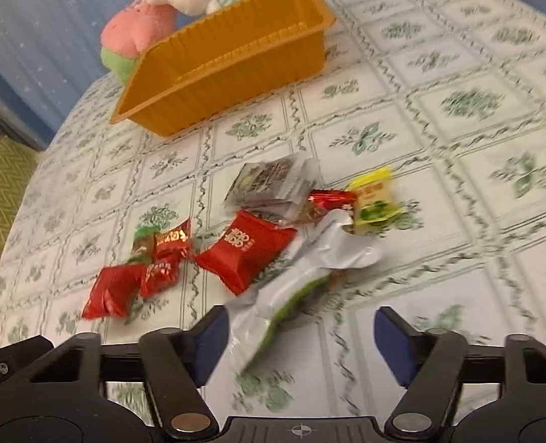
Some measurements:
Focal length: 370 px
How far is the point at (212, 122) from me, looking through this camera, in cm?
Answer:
42.3
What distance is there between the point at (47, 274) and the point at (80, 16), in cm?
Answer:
91.0
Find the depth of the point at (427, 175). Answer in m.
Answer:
0.246
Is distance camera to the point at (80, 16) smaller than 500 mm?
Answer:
No
